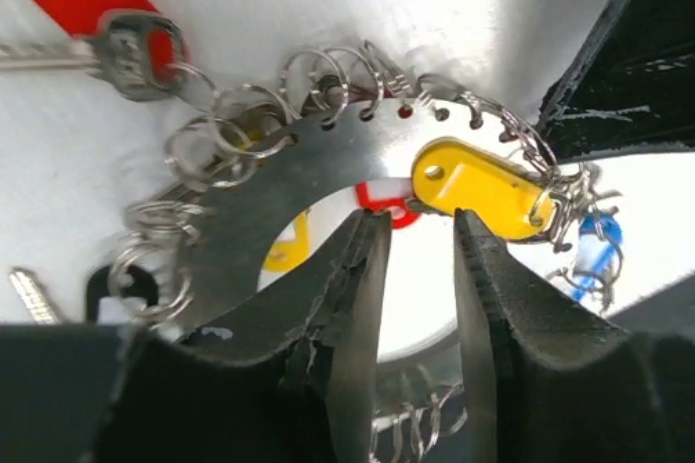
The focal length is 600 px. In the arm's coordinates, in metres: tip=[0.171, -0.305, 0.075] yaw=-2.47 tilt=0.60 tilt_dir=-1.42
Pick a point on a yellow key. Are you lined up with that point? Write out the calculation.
Yellow key: at (462, 180)
Spot straight below the gripper: (378, 163)
Offset right in the image ≈ 0.023 m
Offset up in the image ≈ -0.006 m
Image right, in the arm's axes = (cos(yaw), sin(yaw)) = (cos(-2.47), sin(-2.47)) = (-0.783, -0.622)
Image up, in the arm's axes = (-sin(yaw), cos(yaw)) = (0.622, -0.783)
Move = offset right × image right + offset up × image up = 0.023 × (-0.783, -0.622) + (-0.006) × (0.622, -0.783) = (-0.022, -0.010) m
New position = tip + move = (0.171, -0.305) + (-0.022, -0.010) = (0.149, -0.315) m
Length of the move = √((-0.022)² + (-0.010)²) = 0.024 m
Lined up (within 0.02 m)? 0.024 ≥ 0.02, so no
